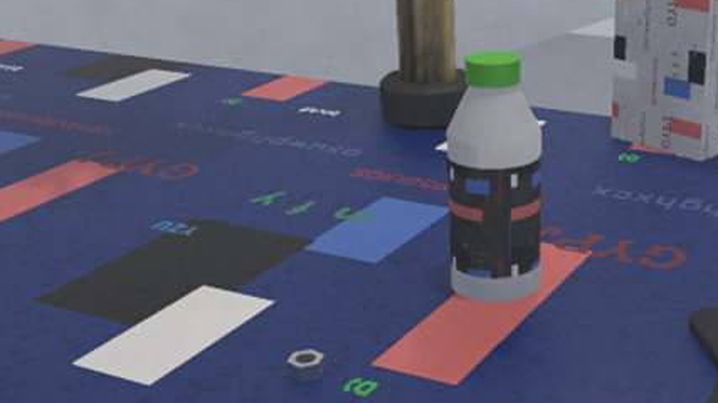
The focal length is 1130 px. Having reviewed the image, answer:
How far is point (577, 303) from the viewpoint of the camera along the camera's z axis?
0.627 metres

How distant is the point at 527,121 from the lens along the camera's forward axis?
1.999 ft

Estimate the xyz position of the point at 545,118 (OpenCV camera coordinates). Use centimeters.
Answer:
(15.9, -7.2, 95.9)

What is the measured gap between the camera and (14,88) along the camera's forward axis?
1129 mm

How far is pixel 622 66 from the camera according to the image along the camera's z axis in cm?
87.3

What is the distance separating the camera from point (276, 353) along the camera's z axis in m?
0.596

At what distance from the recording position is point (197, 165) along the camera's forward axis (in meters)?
0.888

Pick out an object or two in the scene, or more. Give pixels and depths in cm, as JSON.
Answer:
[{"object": "bottle", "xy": [495, 183], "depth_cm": 60.9}, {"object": "box", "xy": [676, 27], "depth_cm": 82.1}]

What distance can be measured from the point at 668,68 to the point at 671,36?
0.081 ft

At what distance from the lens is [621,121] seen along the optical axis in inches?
35.00

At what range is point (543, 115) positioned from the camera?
96.8cm

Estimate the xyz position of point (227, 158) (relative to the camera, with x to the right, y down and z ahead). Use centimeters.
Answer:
(-10.1, -3.3, 90.0)
